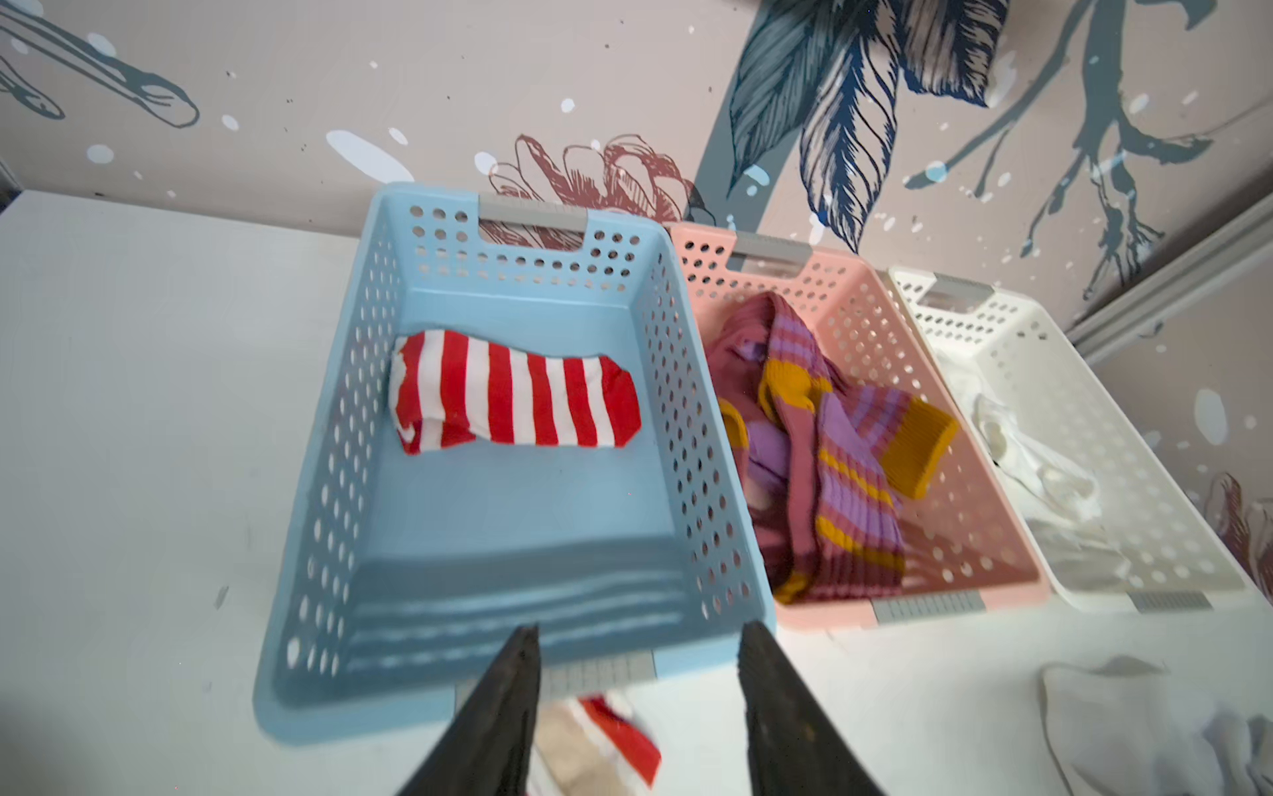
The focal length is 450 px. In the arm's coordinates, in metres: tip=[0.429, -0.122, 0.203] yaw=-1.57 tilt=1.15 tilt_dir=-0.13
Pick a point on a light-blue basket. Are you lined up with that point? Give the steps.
Light-blue basket: at (481, 525)
Going straight down, the gripper lands at: (555, 696)
Gap right in the image ~ -0.045 m
Gap up in the image ~ 0.091 m
Image right, in the arm's axes = (cos(yaw), sin(yaw)) = (cos(-1.57), sin(-1.57)) = (0.001, -1.000)
Image up, in the arm's axes = (-sin(yaw), cos(yaw)) = (1.000, 0.001)
Move = gap right * image right + gap up * image up = -0.045 * (0.001, -1.000) + 0.091 * (1.000, 0.001) = (0.091, 0.045) m
Goal = tip + move = (0.429, -0.122) + (0.091, 0.045) = (0.520, -0.077) m
Distance to move = sqrt(0.091**2 + 0.045**2) = 0.102 m
Lined up (within 0.02 m)? 0.102 >= 0.02, so no
